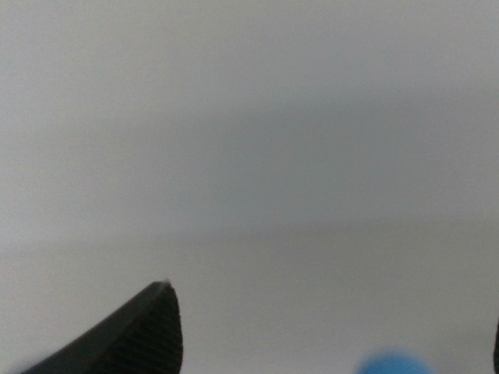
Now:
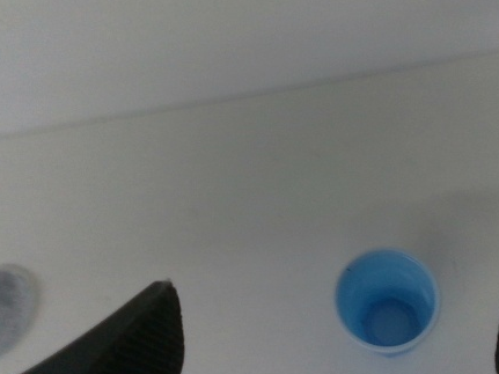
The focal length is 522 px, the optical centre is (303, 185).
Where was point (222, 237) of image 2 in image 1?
[252, 344]
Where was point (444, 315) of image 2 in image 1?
out of view
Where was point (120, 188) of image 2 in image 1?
hidden
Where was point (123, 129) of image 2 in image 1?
[182, 248]
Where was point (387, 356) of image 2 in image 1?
out of view
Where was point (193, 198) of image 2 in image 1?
[231, 309]
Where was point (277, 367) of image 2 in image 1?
out of view
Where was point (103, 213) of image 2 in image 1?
hidden
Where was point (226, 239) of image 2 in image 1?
[255, 345]
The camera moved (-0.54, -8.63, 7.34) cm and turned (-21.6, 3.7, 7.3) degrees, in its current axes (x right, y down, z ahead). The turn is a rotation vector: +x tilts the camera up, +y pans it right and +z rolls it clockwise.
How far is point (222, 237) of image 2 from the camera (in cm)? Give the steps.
Same point in image 1: (252, 344)
Lens distortion: small
Corrected for the turn = (252, 344) rotated by (21.6, -3.7, -7.3) degrees = (228, 150)
Parallax in y = 150 - 237 = -87 px
Pixels from centre = 150 - 185 = -35 px
Depth = (focal length × move down - pixels from centre × move ahead) / parallax = (522 × (-8.63) - (-35) × 7.34) / (-87) = (-4504.86 - (-256.9)) / (-87) = -4247.96 / (-87) = 48.8 cm
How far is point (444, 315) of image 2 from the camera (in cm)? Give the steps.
Same point in image 1: out of view, so can't triangulate
Depth by eye ≈ 41.3 cm
